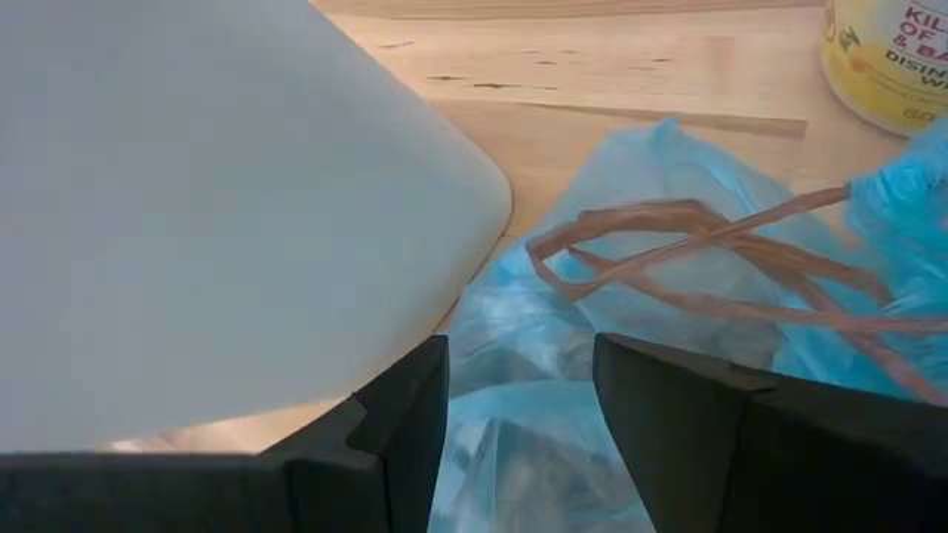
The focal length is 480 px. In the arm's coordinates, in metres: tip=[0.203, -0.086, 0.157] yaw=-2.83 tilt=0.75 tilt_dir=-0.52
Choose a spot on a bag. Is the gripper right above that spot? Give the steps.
Bag: at (745, 290)
Where the gripper would land: (666, 350)
Gap right in the image ≈ 0.039 m
Gap up in the image ≈ 0.026 m
Image right, in the arm's axes = (cos(yaw), sin(yaw)) = (cos(-2.83), sin(-2.83)) = (-0.952, -0.307)
Image up, in the arm's axes = (-sin(yaw), cos(yaw)) = (0.307, -0.952)
Move = gap right * image right + gap up * image up = 0.039 * (-0.952, -0.307) + 0.026 * (0.307, -0.952) = (-0.029, -0.037) m
Goal = tip + move = (0.203, -0.086) + (-0.029, -0.037) = (0.174, -0.123) m
Distance to move = sqrt((-0.029)^2 + (-0.037)^2) = 0.047 m
Lined up (within 0.02 m)? 0.047 >= 0.02, so no
